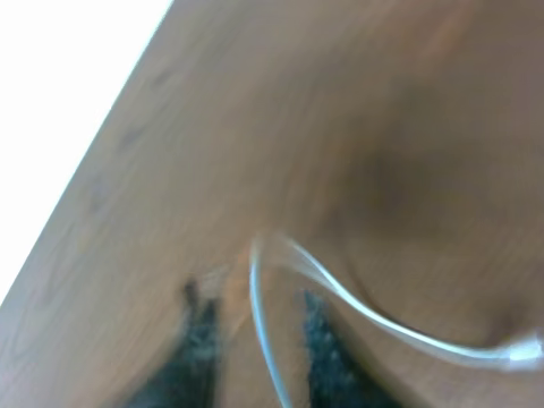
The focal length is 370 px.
Question: How far away from the viewer does point (367, 189) sit?
Answer: about 240 millimeters

Question: How far away from the viewer does point (518, 248) sit?
Answer: about 187 millimeters

Question: How far away from the viewer does point (292, 282) sit?
Answer: about 252 millimeters

